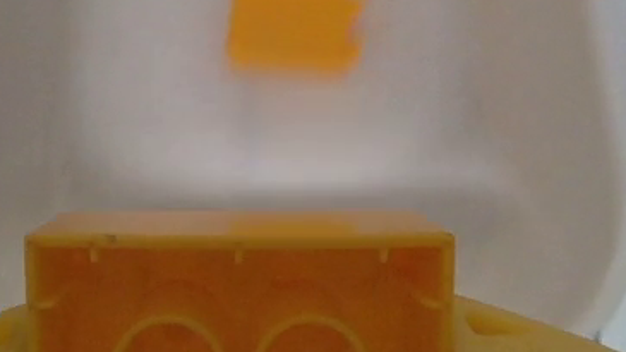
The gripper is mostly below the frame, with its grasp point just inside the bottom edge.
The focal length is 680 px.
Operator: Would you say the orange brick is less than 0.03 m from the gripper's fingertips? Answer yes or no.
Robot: yes
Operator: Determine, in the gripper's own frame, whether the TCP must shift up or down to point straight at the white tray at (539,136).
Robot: down
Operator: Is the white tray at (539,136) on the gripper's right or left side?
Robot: right
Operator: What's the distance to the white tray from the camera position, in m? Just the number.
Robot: 0.189
